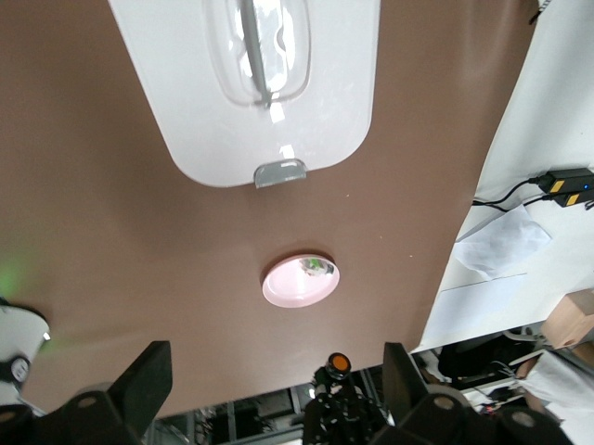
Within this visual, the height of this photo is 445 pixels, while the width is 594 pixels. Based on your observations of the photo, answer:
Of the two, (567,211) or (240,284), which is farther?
(567,211)

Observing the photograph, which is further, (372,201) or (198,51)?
(372,201)

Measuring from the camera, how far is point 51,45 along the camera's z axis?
42.9 centimetres

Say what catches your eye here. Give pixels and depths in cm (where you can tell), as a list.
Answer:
- switch (340, 362)
- box (185, 110): 36.7 cm
- brown table (112, 269): 69.9 cm
- pink plate (299, 281): 84.3 cm

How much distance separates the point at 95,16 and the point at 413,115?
1.569 ft

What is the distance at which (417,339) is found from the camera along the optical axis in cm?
125.3

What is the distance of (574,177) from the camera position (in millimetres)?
794

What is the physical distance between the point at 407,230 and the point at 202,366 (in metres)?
0.701

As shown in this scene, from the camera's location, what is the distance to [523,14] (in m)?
0.529

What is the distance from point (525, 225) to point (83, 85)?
3.234 ft

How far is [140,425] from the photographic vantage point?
12.5cm

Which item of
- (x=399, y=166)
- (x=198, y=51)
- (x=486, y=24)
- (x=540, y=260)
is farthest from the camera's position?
(x=540, y=260)

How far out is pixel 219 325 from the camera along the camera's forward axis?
36.23 inches

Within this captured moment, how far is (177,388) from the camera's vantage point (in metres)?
1.104

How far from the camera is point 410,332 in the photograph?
47.16 inches

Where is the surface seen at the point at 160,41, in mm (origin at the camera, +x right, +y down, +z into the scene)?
(-125, -166, 319)

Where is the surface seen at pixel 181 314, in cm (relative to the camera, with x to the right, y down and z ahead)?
(-28.2, 21.0, 85.2)

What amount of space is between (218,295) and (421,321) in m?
0.687
